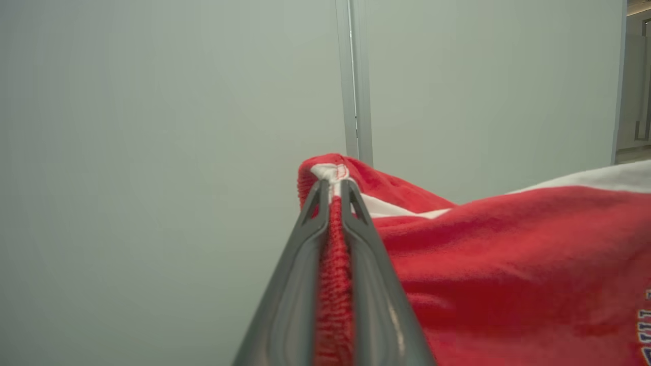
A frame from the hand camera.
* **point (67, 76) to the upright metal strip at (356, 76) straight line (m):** 0.526
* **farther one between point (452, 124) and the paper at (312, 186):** not in this picture
